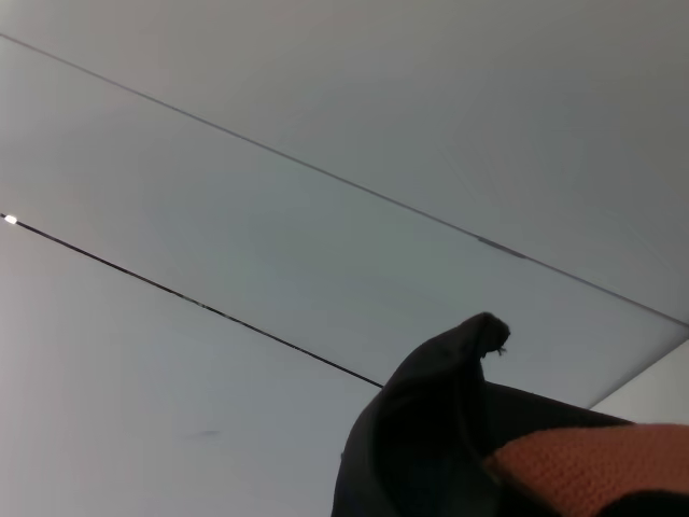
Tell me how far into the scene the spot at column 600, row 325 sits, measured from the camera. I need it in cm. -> Somewhere near 61 centimeters.
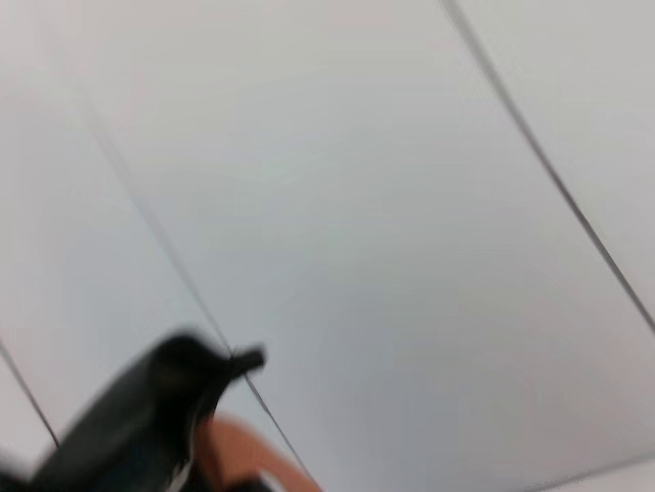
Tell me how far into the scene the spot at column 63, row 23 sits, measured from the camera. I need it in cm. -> Somewhere near 69 centimeters.
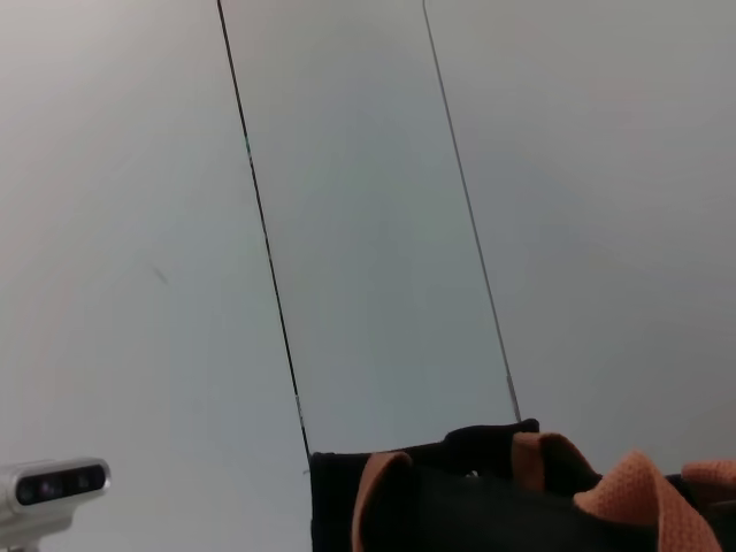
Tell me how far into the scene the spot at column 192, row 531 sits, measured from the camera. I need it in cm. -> Somewhere near 87 centimeters.
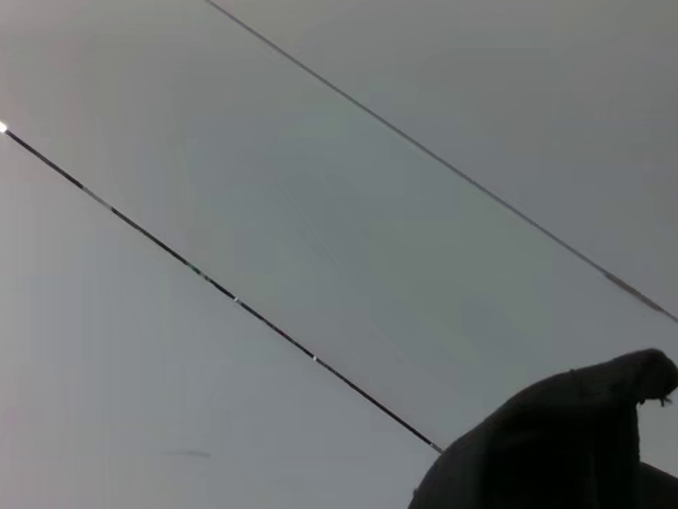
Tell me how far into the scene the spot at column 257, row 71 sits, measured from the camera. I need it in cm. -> Somewhere near 68 centimeters.
